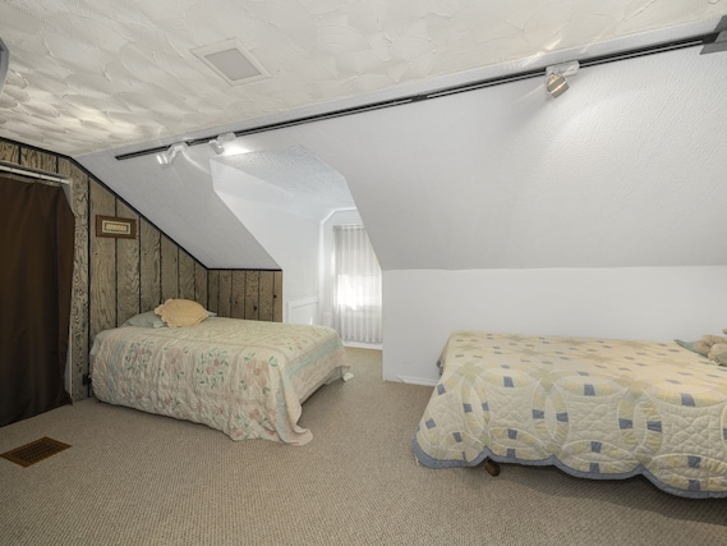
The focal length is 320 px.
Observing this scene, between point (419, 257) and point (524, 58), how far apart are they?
6.33ft

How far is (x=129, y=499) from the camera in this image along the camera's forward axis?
1733mm

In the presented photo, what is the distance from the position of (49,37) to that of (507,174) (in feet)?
8.43

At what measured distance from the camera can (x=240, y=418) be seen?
2358 mm

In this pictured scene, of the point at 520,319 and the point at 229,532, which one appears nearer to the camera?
the point at 229,532

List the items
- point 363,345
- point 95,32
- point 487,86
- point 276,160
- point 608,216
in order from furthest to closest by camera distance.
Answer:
point 363,345 → point 276,160 → point 608,216 → point 487,86 → point 95,32

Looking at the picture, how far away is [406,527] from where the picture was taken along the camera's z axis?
1.54 meters

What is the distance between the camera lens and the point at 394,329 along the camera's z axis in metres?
3.47

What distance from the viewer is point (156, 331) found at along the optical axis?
3.00 metres

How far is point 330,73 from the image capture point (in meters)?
1.63

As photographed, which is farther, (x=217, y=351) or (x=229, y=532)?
(x=217, y=351)

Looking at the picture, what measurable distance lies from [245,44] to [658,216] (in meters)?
2.92

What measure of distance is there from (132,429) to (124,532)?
1181 mm

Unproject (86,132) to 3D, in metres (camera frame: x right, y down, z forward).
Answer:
(-2.08, -1.05, 2.40)

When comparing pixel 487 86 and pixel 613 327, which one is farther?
pixel 613 327

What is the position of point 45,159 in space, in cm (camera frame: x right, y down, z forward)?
(-275, -98, 277)

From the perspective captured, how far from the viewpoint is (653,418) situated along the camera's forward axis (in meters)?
1.65

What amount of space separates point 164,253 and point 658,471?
4.73m

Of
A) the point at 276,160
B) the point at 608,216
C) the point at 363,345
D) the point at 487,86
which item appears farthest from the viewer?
the point at 363,345

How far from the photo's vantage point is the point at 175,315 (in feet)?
10.8

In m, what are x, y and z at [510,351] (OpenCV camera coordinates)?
(1.11, 0.59, 2.38)

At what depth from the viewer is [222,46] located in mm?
1419

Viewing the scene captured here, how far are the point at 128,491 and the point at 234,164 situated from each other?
260cm
